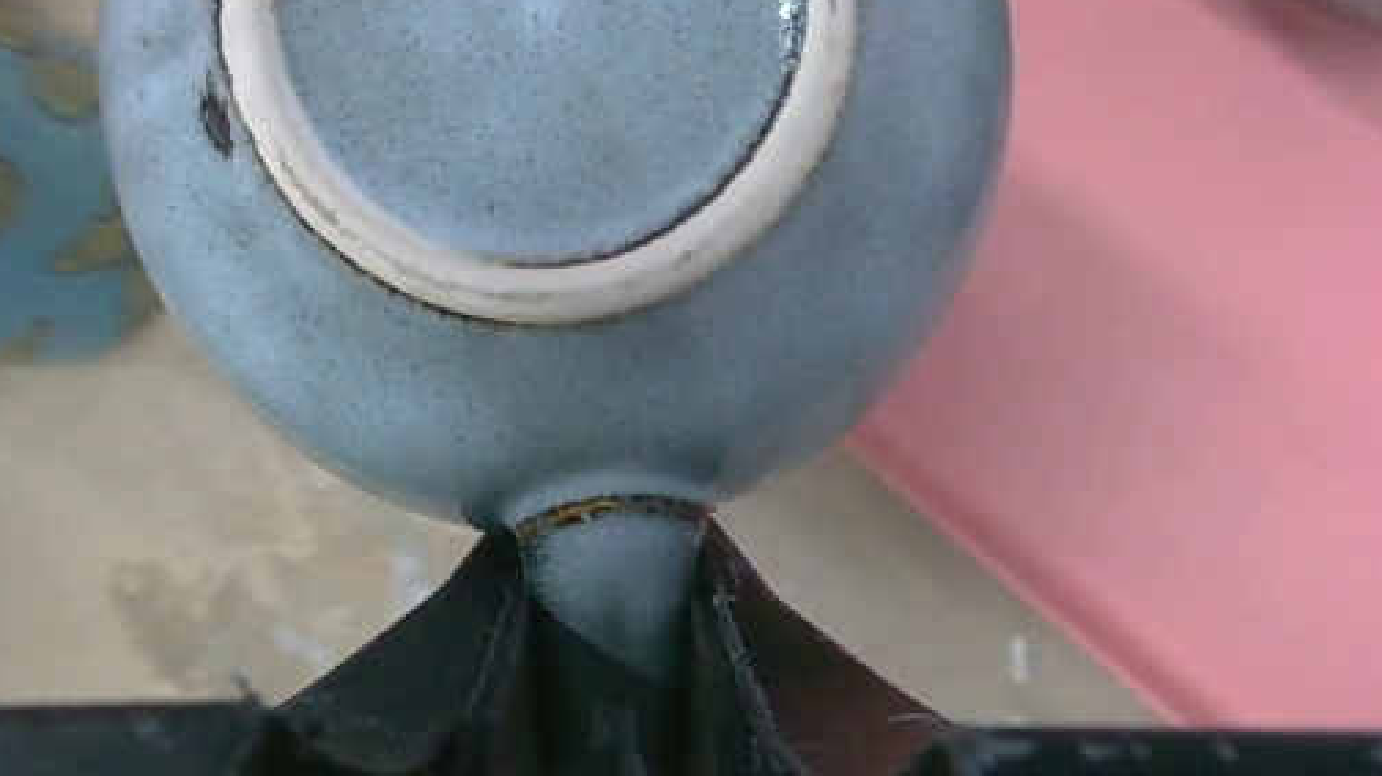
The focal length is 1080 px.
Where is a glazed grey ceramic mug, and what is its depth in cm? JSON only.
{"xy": [558, 67], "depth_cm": 8.8}
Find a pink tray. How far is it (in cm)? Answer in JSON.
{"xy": [1191, 407], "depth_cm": 21.1}
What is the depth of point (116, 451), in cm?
28.5
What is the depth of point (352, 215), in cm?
8.8
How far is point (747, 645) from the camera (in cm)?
9.2
